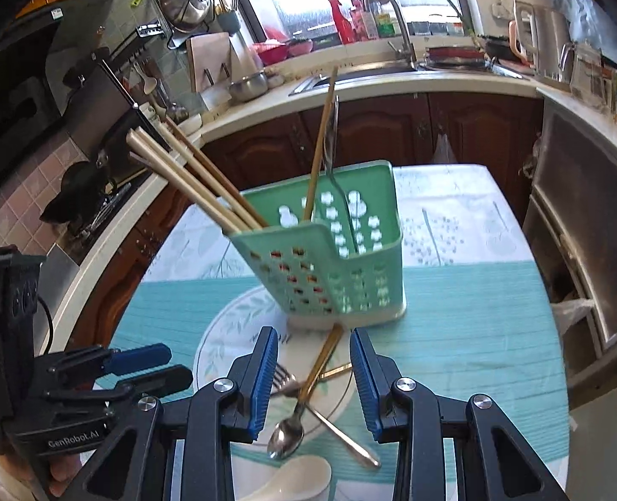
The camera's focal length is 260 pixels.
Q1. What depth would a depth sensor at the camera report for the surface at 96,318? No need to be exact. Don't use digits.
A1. forty-one centimetres

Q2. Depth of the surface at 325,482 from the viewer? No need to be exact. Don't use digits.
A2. fifteen centimetres

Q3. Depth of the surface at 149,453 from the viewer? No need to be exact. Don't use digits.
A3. four centimetres

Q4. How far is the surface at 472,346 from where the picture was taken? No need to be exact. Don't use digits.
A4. twenty centimetres

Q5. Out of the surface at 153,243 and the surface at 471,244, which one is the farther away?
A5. the surface at 153,243

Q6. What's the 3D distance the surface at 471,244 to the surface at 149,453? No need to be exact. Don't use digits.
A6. thirty-four centimetres

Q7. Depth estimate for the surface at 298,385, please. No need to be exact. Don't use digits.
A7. twenty-three centimetres

